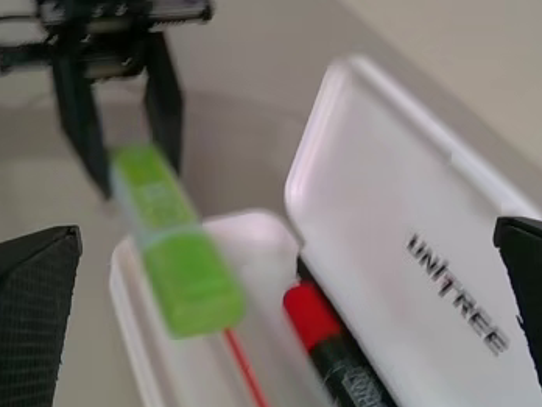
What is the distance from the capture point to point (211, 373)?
249 millimetres

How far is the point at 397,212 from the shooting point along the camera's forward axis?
22.9 cm

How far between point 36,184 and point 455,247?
23.7 cm

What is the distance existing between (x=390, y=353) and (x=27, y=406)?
17.8 centimetres

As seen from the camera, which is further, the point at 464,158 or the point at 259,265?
the point at 259,265

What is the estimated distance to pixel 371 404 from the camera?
0.705 feet

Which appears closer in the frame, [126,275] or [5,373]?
[5,373]

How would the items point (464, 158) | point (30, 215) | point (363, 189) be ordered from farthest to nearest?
1. point (30, 215)
2. point (363, 189)
3. point (464, 158)

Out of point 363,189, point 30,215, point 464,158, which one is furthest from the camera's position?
point 30,215

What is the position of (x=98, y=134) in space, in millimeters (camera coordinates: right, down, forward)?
(-75, -30, 262)

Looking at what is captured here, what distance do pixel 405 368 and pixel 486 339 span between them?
0.040 metres

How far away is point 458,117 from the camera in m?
0.459

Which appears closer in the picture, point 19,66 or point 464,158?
point 464,158

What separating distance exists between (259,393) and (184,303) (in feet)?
0.192

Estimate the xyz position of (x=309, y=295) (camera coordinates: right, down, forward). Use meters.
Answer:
(0.015, 0.038, 0.253)

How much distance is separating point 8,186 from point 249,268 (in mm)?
152

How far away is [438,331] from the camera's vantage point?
0.216 metres

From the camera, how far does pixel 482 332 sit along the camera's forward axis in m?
0.199

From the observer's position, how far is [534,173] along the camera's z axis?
0.413m

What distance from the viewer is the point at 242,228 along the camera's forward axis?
0.284 m

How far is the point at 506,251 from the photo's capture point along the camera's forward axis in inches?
4.00

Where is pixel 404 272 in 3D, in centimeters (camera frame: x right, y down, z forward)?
(4.9, 2.5, 22.9)

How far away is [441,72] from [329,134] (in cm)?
29.4
